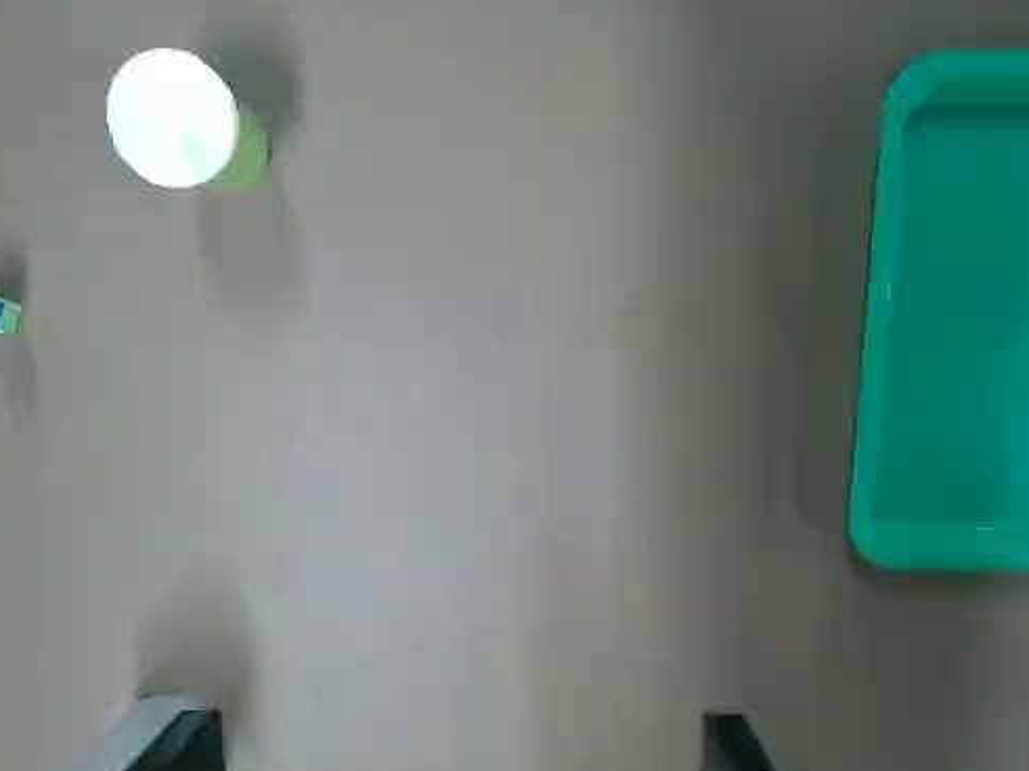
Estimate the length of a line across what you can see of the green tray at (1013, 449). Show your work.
Actual size ~ 32.5 cm
Edge pixels: (1013, 51), (1013, 568)
Size in pixels = 568 - 51 = 517 px
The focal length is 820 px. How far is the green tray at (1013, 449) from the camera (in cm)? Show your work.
Distance from the camera = focal length * actual size / size in pixels = 820 * 32.5 / 517 = 51.5 cm
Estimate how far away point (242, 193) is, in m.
0.532
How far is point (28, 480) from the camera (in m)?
0.572
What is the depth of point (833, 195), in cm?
52.1
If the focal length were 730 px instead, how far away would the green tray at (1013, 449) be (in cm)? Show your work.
Distance from the camera = focal length * actual size / size in pixels = 730 * 32.5 / 517 = 45.9 cm
